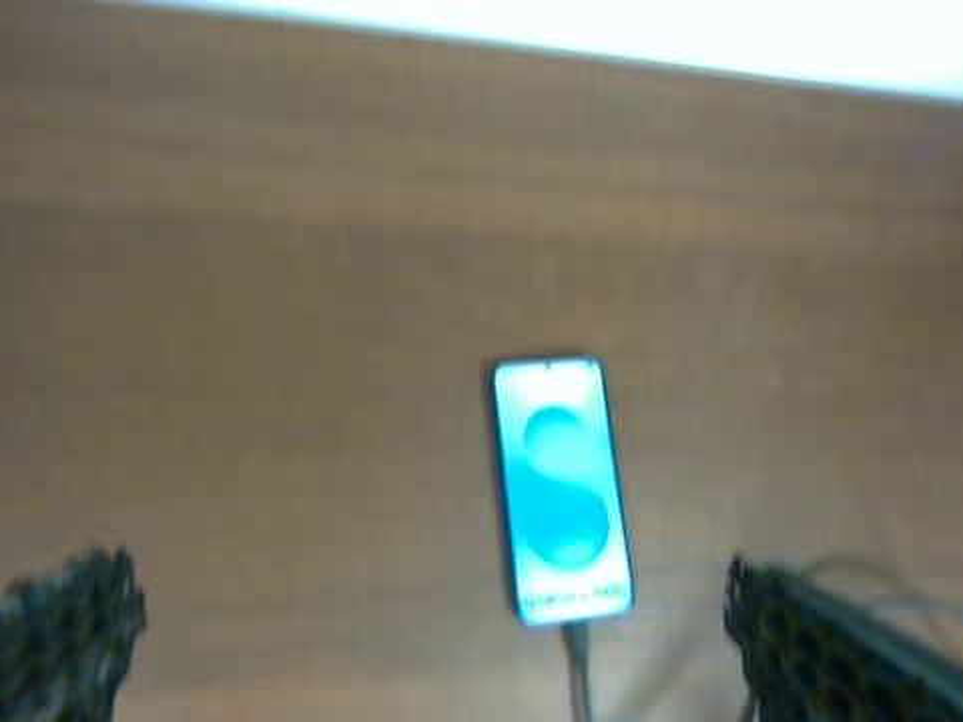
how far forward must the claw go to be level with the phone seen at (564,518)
0.249 meters
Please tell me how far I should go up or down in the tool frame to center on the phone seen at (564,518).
down 0.192 meters
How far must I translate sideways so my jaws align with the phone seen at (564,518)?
right 0.072 meters
